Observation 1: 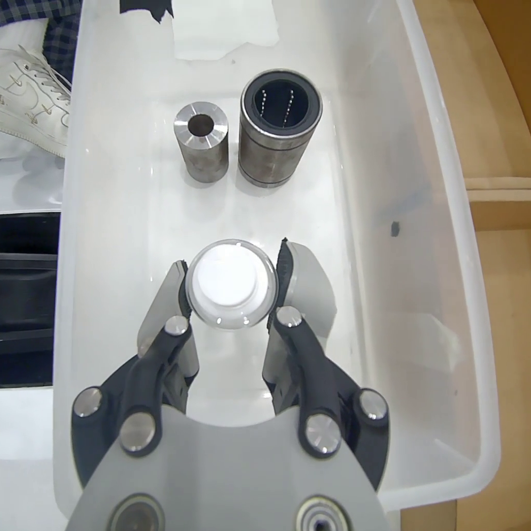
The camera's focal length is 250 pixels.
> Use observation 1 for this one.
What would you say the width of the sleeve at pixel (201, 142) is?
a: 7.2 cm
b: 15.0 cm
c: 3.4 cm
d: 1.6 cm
c
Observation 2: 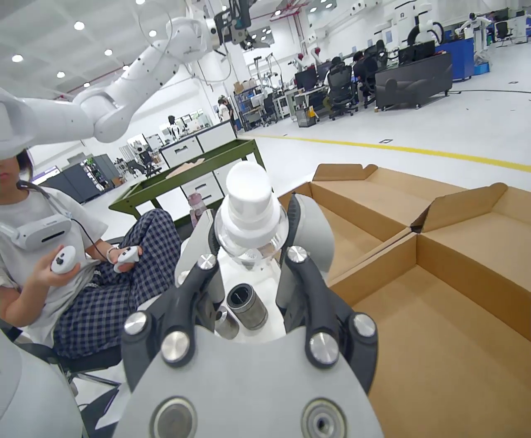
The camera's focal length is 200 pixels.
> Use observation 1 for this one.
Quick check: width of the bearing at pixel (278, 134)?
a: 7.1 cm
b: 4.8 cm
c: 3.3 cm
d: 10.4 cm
b
